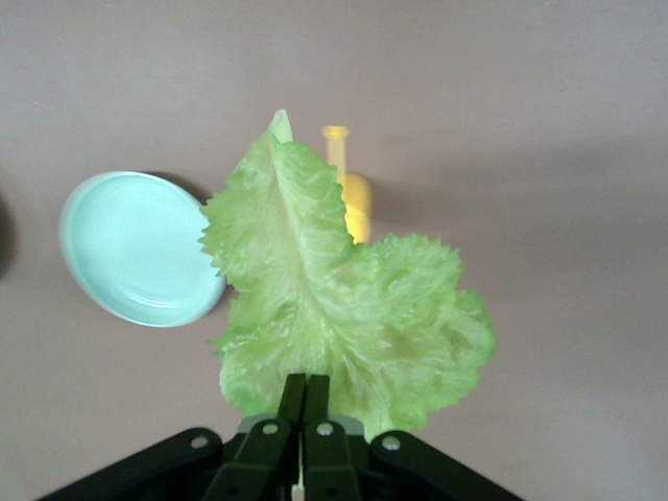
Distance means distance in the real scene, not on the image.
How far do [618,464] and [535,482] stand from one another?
0.112 metres

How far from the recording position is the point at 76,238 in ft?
1.599

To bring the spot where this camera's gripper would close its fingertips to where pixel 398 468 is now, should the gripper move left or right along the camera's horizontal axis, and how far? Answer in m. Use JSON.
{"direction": "right", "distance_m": 0.026}

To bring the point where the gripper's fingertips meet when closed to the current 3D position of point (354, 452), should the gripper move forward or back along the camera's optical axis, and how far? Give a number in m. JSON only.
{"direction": "back", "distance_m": 0.051}

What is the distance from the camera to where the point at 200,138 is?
449 mm

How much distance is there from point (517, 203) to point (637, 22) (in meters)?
0.190

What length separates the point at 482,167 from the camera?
1.408ft

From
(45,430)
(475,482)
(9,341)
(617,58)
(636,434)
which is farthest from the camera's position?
(45,430)

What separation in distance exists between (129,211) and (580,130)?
0.508 meters

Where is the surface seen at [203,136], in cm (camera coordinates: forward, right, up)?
(44.7, -14.8, 12.9)

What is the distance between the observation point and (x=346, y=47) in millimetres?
402

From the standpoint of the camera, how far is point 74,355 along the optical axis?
0.579 m

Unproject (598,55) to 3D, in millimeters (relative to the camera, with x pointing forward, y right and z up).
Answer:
(383, 251, 188)

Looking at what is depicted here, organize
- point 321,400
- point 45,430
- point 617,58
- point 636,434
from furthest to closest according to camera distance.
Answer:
point 45,430
point 636,434
point 617,58
point 321,400

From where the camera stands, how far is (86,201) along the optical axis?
469mm

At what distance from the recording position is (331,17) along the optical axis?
39.3cm

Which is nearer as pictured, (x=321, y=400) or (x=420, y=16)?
(x=321, y=400)

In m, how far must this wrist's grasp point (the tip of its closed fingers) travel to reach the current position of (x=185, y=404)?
0.505

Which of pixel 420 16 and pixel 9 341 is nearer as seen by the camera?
pixel 420 16

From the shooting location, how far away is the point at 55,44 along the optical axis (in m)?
0.428

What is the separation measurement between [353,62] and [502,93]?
0.153 m

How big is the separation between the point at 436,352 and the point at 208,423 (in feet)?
1.776

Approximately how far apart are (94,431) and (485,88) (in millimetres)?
731

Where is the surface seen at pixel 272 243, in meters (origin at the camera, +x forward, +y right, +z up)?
(0.170, -0.027, 0.004)

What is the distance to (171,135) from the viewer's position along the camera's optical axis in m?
0.450

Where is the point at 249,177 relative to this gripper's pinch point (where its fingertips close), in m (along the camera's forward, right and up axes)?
(0.011, -0.027, 0.092)

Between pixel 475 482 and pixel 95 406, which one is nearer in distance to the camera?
pixel 475 482
